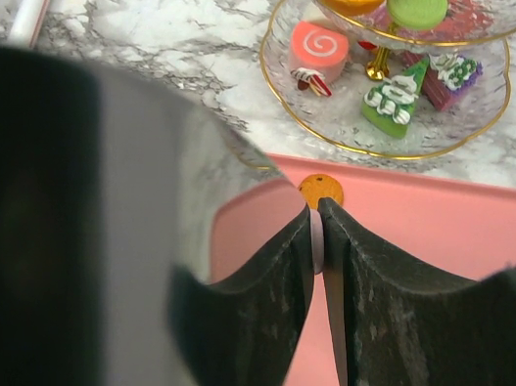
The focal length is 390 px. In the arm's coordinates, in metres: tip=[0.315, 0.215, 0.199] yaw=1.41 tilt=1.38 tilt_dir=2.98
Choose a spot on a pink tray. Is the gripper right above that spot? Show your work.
Pink tray: pixel (470, 230)
Going straight down, the gripper lands at: (271, 292)
Gap right in the picture ≈ 0.169 m
Gap up in the picture ≈ 0.047 m
Picture right, in the arm's axes = (cos(yaw), sin(yaw)) = (cos(1.41), sin(1.41)) = (0.160, 0.987)
Picture up, in the arm's axes = (-sin(yaw), cos(yaw)) = (-0.987, 0.160)
Move = gap right × picture right + gap up × picture up = 0.169 × (0.160, 0.987) + 0.047 × (-0.987, 0.160) = (-0.019, 0.174) m
Target = tip + move = (0.315, 0.215) + (-0.019, 0.174) = (0.296, 0.389) m
Distance to move = √((-0.019)² + 0.174²) = 0.175 m
Lined up (within 0.02 m)? 0.175 ≥ 0.02, so no
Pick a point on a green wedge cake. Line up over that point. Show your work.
Green wedge cake: pixel (388, 106)
Going straight down, the gripper lands at: (271, 292)
Gap right in the picture ≈ 0.105 m
Gap up in the picture ≈ 0.146 m
Picture right, in the arm's axes = (cos(yaw), sin(yaw)) = (cos(1.41), sin(1.41)) = (0.160, 0.987)
Picture up, in the arm's axes = (-sin(yaw), cos(yaw)) = (-0.987, 0.160)
Move = gap right × picture right + gap up × picture up = 0.105 × (0.160, 0.987) + 0.146 × (-0.987, 0.160) = (-0.127, 0.127) m
Target = tip + move = (0.315, 0.215) + (-0.127, 0.127) = (0.188, 0.342) m
Distance to move = √((-0.127)² + 0.127²) = 0.180 m
Lined up already (within 0.02 m)? 0.180 ≥ 0.02, so no
